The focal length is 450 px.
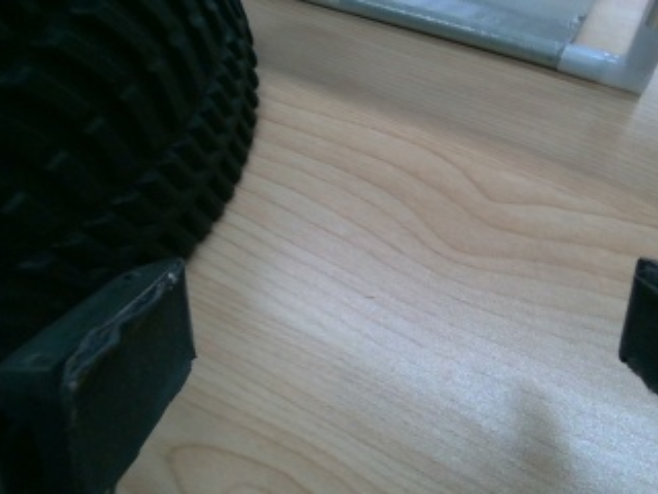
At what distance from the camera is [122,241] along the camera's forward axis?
128mm

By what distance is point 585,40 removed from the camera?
0.193 meters

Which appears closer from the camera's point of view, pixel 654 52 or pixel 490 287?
pixel 490 287

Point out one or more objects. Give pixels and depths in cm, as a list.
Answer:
- metal rack (609,52): 17.4 cm

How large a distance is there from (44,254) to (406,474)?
0.104m

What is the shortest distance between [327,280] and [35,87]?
90mm

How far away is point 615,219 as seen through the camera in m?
0.145

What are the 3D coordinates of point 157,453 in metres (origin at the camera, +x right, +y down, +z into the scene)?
(-0.046, 0.056, 0.125)

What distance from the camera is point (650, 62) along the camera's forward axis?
0.163m

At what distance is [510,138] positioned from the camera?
169 millimetres

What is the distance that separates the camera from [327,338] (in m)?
0.136

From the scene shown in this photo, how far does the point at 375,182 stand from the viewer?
166 millimetres

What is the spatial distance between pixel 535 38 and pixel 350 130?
0.094m

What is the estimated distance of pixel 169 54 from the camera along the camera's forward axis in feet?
0.442

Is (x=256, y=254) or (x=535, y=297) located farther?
(x=256, y=254)

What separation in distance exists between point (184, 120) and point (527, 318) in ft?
0.403

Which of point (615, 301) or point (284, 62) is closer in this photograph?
point (615, 301)

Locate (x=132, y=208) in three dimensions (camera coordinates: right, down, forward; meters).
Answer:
(-0.054, -0.011, 0.129)
